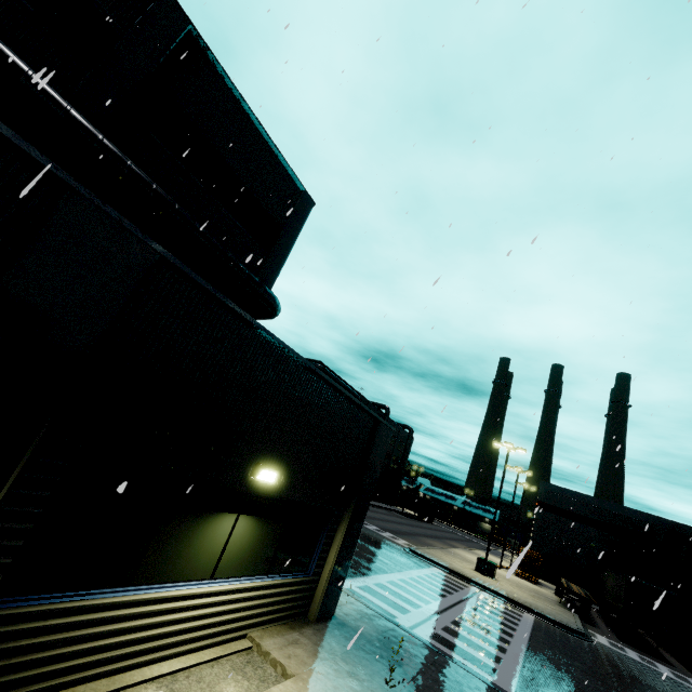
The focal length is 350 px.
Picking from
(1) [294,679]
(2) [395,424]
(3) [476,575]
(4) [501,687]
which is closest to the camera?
(1) [294,679]

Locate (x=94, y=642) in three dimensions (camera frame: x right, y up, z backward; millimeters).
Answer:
(-3133, -3699, -4312)

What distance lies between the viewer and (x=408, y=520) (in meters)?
53.6

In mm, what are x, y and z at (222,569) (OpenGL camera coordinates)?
(-2150, -3877, -6008)

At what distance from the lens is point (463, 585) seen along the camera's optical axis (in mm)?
20578

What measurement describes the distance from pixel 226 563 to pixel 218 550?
15.0 inches

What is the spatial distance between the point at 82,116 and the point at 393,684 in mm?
15106

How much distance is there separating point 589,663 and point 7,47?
2804 cm

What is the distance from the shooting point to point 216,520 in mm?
5781

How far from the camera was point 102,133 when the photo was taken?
10.3 meters

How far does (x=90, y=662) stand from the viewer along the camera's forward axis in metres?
4.30

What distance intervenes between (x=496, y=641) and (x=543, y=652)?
2.72m

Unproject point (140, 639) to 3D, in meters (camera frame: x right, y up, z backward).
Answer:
(-2.86, -4.07, -4.80)

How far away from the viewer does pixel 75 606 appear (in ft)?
13.4

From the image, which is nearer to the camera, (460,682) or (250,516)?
(250,516)

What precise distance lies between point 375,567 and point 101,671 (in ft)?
47.8

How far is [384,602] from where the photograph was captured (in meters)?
12.1

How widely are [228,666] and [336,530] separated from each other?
3.55 metres

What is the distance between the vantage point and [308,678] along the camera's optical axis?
593 cm

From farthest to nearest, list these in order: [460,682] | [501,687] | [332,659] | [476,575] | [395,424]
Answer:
[395,424] > [476,575] > [501,687] > [460,682] > [332,659]

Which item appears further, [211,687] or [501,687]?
[501,687]

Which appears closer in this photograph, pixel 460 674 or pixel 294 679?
pixel 294 679

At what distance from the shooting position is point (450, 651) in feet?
33.4
